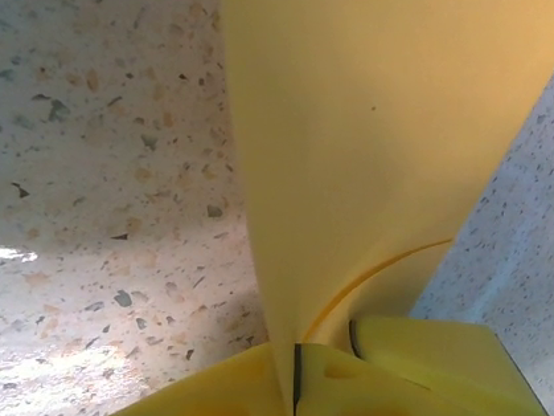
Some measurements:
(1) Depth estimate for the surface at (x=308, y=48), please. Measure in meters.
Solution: 0.097 m
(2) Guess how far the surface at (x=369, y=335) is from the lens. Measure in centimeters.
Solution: 11.6 cm
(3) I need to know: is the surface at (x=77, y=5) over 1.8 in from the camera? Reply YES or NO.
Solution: YES
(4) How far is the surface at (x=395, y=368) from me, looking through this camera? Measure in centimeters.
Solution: 10.9 cm
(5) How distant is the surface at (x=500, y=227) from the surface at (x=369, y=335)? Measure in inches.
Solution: 3.8 in
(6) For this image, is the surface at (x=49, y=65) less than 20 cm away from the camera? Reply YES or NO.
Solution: YES
